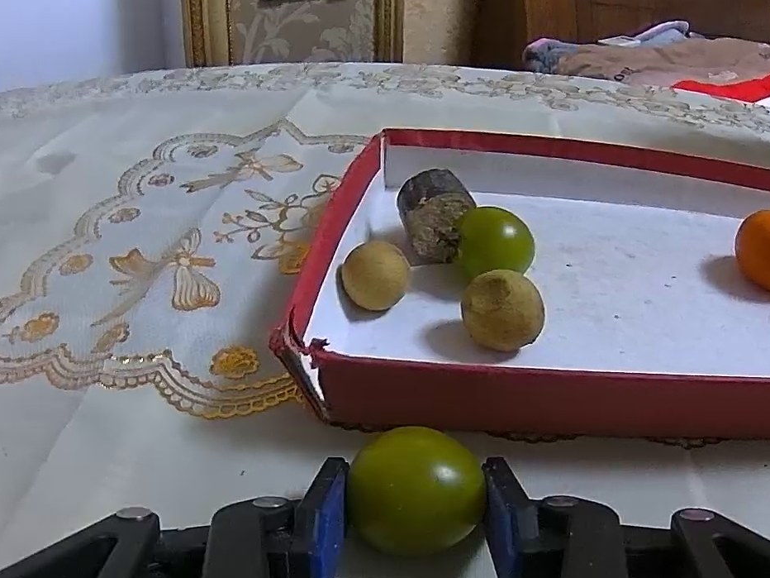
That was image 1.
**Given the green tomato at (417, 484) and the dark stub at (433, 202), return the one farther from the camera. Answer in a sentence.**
Comparing the green tomato at (417, 484) with the dark stub at (433, 202), the object at greater depth is the dark stub.

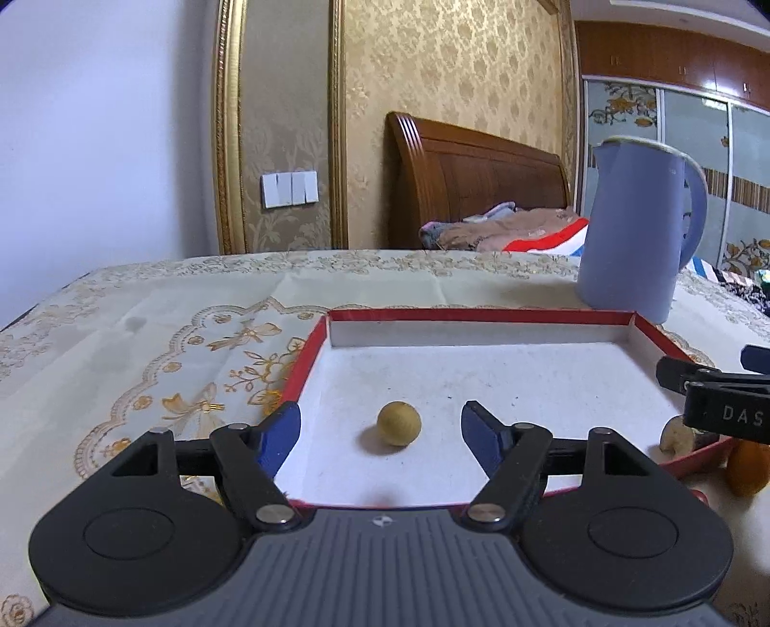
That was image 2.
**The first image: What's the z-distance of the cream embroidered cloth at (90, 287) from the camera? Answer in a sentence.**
The cream embroidered cloth at (90, 287) is at a depth of 25.8 centimeters.

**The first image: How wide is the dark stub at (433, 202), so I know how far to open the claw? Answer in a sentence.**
In reality, the dark stub at (433, 202) is 3.3 centimeters wide.

